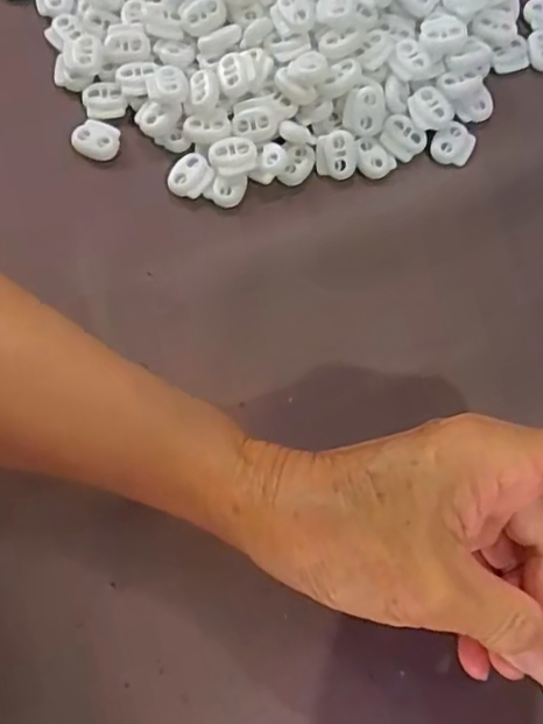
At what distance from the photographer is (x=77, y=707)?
25.9cm

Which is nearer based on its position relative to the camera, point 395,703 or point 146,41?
point 395,703

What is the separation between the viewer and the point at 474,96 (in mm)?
322

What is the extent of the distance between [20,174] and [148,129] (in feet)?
0.218

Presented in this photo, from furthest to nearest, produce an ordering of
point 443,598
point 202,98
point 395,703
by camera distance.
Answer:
point 202,98, point 395,703, point 443,598

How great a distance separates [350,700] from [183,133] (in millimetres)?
256

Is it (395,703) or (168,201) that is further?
(168,201)

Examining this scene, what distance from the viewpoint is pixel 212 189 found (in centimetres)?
31.3

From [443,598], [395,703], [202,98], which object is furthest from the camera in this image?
[202,98]

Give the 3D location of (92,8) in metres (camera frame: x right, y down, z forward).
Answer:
(-0.088, -0.174, 0.332)

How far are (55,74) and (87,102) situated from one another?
22 millimetres

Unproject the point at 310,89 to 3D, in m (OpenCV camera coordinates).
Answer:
(0.018, -0.126, 0.310)

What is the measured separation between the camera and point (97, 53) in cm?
32.5

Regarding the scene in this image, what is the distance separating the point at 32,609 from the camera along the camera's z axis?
0.267 metres

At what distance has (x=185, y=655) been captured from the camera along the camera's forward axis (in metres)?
0.261

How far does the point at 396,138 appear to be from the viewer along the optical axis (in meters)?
0.319

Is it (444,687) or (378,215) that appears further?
(378,215)

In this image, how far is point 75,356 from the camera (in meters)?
0.247

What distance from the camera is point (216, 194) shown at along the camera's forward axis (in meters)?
0.312

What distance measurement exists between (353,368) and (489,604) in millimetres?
115

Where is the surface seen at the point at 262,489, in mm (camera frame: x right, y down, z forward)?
(-3, 41, 217)

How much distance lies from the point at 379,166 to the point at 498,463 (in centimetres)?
16.6
